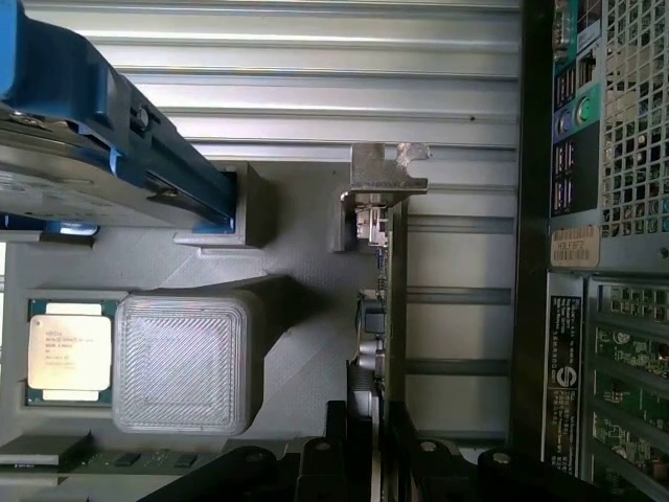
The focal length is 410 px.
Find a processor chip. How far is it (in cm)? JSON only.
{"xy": [70, 345], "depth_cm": 20.4}
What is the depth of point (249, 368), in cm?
8.1
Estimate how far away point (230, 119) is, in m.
0.229
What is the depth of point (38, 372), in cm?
20.3
